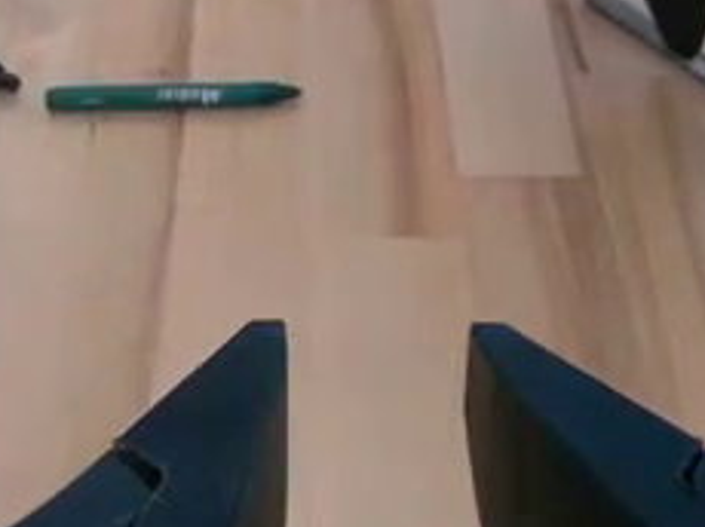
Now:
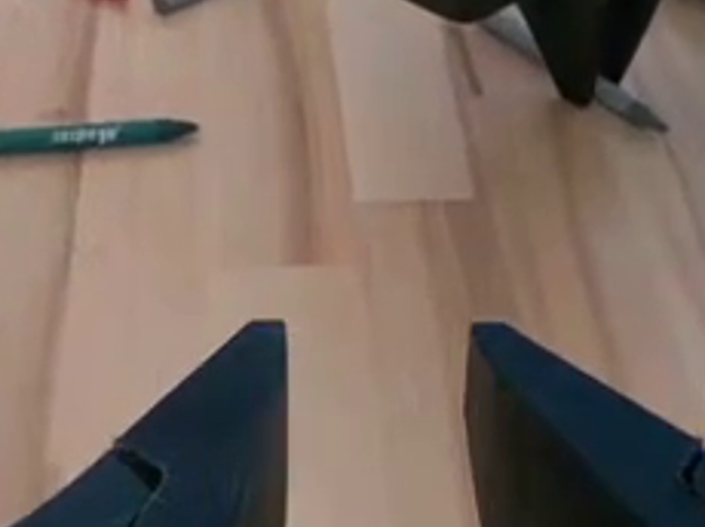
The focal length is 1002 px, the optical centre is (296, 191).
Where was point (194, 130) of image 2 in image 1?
[297, 94]
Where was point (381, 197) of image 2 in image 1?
[486, 171]
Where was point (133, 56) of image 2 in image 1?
[233, 18]
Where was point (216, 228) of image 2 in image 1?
[319, 193]
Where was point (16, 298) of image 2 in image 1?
[120, 254]
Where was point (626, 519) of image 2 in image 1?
on the gripper
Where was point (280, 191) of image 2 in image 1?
[383, 160]
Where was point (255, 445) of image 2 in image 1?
on the gripper
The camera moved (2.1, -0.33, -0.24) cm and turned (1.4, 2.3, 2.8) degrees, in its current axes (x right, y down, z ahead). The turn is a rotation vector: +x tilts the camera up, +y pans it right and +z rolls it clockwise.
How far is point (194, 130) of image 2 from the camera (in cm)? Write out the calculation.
Match in image 1: (297, 94)
Lens distortion: small
Corrected for the turn = (297, 94) rotated by (-1.4, -2.3, -2.8) degrees = (253, 120)
Parallax in x = 253 - 194 = 59 px
Pixels from centre = 253 - 296 = -43 px
Depth = (focal length × move right - pixels from centre × move ahead) / parallax = (1002 × 2.1 - (-43) × (-0.24)) / 59 = (2104.2 - 10.32) / 59 = 2093.88 / 59 = 35.5 cm
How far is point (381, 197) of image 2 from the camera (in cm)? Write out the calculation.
Match in image 1: (486, 171)
Lens distortion: small
Corrected for the turn = (486, 171) rotated by (-1.4, -2.3, -2.8) degrees = (444, 187)
Parallax in x = 444 - 381 = 63 px
Pixels from centre = 444 - 296 = 148 px
Depth = (focal length × move right - pixels from centre × move ahead) / parallax = (1002 × 2.1 - 148 × (-0.24)) / 63 = (2104.2 - (-35.52)) / 63 = 2139.72 / 63 = 34.0 cm
